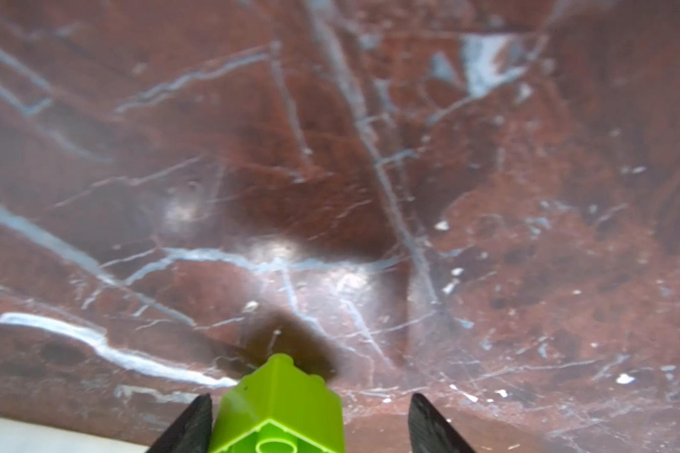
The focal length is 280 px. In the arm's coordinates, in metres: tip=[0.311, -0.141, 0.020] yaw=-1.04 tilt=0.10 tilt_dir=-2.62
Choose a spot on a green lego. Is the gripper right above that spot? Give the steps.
Green lego: pixel (278, 434)
Where the gripper would land: (306, 413)
Offset right in the picture ≈ -0.009 m
Offset up in the picture ≈ 0.003 m
Picture right, in the arm's axes = (cos(yaw), sin(yaw)) = (cos(-1.04), sin(-1.04)) = (0.506, -0.862)
Picture up, in the arm's axes = (-sin(yaw), cos(yaw)) = (0.862, 0.506)
Move = offset right × picture right + offset up × picture up = -0.009 × (0.506, -0.862) + 0.003 × (0.862, 0.506) = (-0.002, 0.009) m
Goal = tip + move = (0.311, -0.141) + (-0.002, 0.009) = (0.309, -0.132) m
Length of the move = √((-0.002)² + 0.009²) = 0.009 m
Lined up (within 0.02 m)? 0.009 < 0.02, so yes
